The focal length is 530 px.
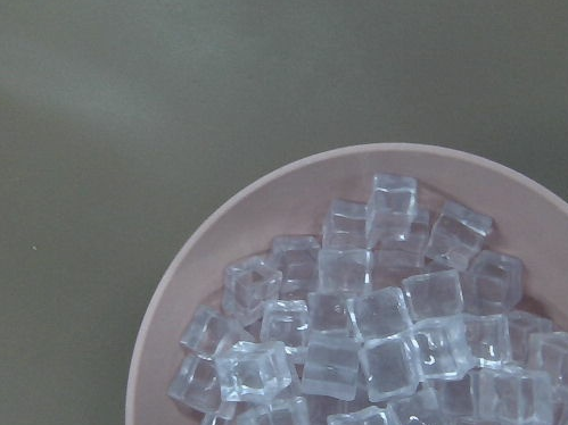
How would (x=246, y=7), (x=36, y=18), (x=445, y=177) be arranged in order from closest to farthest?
(x=445, y=177), (x=246, y=7), (x=36, y=18)

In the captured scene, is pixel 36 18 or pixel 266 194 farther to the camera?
pixel 36 18

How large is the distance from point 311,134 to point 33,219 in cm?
19.2

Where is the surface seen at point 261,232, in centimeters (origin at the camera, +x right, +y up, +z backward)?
(-1.0, -0.9, -24.5)

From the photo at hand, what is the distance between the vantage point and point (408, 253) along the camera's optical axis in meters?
0.240

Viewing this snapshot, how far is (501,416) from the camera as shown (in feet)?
0.714

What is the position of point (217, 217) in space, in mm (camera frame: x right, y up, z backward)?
(-27, -2, -220)

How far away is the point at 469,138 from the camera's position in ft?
1.022

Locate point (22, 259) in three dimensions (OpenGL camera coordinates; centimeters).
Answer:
(-17.0, -3.1, -35.2)

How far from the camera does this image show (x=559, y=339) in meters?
0.221

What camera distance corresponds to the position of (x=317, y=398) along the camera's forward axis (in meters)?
0.229

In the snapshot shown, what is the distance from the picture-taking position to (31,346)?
33.3 centimetres

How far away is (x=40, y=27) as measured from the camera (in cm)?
40.6

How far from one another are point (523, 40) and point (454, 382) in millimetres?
218

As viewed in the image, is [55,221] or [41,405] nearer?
[41,405]

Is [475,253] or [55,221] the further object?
[55,221]

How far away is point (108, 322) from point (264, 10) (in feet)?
0.752

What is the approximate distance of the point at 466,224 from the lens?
0.235m

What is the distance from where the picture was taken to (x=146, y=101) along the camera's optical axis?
1.205 ft

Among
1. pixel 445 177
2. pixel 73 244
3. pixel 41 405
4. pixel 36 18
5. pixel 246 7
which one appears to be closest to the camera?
pixel 445 177

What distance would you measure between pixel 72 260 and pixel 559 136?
307 mm

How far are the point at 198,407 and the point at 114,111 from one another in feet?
0.730

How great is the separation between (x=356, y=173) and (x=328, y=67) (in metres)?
0.138
